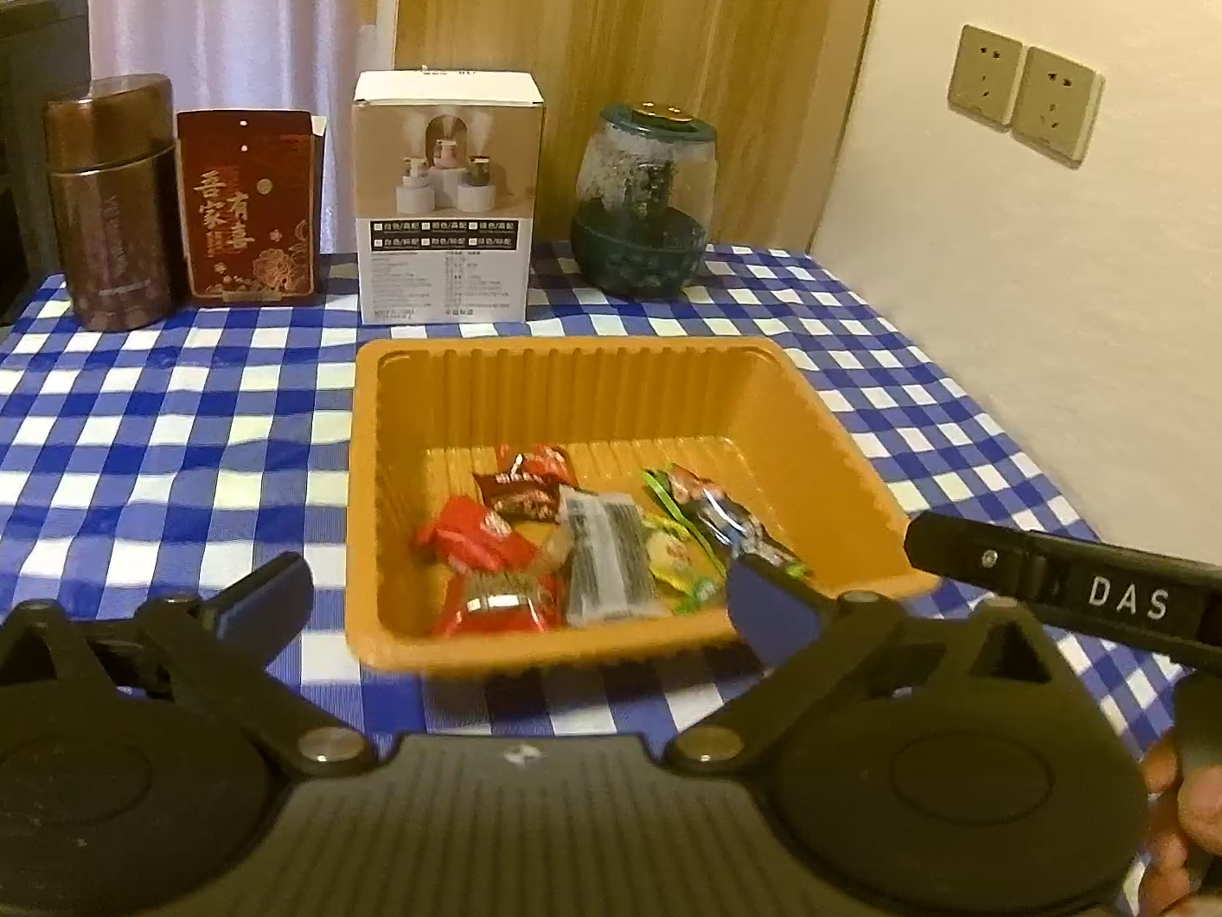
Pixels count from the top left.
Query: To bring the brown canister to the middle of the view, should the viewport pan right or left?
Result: Left.
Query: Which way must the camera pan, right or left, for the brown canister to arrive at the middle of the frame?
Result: Left.
